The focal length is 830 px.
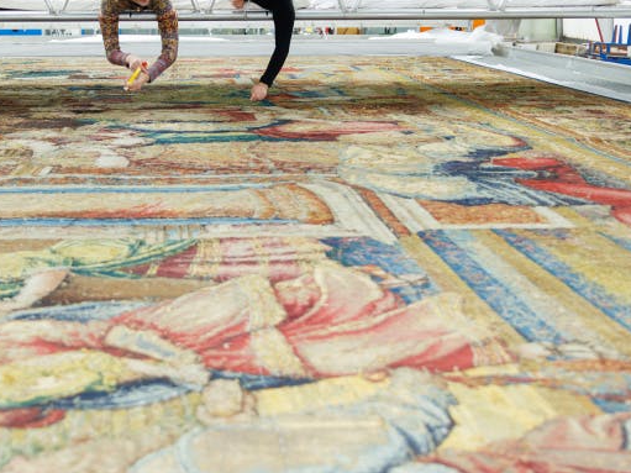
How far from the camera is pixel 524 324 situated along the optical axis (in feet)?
6.67

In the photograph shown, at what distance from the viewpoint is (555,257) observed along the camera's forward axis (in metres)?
2.53

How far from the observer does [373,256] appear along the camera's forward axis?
247cm

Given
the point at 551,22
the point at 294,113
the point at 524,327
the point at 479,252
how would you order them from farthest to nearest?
the point at 551,22 > the point at 294,113 > the point at 479,252 > the point at 524,327

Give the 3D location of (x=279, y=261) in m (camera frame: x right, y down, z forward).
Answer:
(-0.11, 0.07, 2.40)

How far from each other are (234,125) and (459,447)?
3.39m

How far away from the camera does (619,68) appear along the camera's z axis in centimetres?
774

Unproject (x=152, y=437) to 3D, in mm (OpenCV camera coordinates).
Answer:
(-289, 356, 1463)

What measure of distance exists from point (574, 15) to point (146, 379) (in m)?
4.83

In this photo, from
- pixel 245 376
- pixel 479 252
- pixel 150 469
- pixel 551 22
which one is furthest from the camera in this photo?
pixel 551 22

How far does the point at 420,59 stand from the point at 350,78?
7.26 feet

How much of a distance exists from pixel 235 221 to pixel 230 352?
40.0 inches

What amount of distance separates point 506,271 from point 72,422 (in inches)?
53.0

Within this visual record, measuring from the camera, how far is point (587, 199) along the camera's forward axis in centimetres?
322

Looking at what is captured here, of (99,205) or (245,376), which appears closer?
(245,376)

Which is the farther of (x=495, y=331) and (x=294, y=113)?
(x=294, y=113)

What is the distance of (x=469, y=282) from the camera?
230 centimetres

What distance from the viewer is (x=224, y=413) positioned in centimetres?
156

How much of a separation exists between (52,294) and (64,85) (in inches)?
186

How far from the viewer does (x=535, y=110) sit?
5550 millimetres

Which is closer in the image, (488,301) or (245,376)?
(245,376)

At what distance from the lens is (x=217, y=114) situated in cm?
503

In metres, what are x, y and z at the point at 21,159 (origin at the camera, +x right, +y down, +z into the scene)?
(-1.35, -0.35, 3.69)
